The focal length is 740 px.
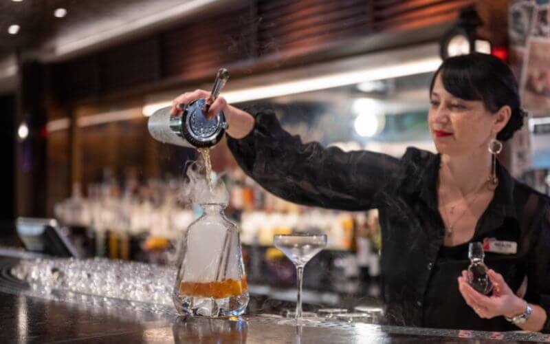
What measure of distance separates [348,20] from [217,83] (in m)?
2.53

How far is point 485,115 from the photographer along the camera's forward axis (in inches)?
74.7

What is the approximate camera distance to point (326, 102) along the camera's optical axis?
15.2ft

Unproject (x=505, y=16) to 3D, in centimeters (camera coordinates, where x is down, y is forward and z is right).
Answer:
(-72, 340, 106)

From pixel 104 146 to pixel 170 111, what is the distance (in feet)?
18.7

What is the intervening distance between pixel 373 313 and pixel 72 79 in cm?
519

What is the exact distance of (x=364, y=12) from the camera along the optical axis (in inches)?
147

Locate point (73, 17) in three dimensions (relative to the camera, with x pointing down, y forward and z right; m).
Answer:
(-0.52, 2.50, -0.68)

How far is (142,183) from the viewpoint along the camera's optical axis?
590 cm

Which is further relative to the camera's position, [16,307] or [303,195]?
[303,195]

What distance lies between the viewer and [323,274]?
354 cm

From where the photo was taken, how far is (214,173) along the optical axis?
6.89ft

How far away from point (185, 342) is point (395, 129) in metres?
3.58

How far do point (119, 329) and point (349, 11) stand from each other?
9.42ft

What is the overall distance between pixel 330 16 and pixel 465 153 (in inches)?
86.1

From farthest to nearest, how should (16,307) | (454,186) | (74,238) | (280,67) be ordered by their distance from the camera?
(74,238) → (280,67) → (454,186) → (16,307)

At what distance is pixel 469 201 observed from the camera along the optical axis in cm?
194

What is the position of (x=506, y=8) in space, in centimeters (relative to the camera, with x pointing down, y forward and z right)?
(-75, 341, 106)

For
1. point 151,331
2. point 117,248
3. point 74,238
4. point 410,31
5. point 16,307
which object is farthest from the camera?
point 74,238

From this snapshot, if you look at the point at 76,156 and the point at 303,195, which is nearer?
the point at 303,195

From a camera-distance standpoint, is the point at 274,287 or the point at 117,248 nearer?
the point at 274,287

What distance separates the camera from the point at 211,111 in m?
1.47

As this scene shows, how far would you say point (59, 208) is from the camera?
21.6 ft
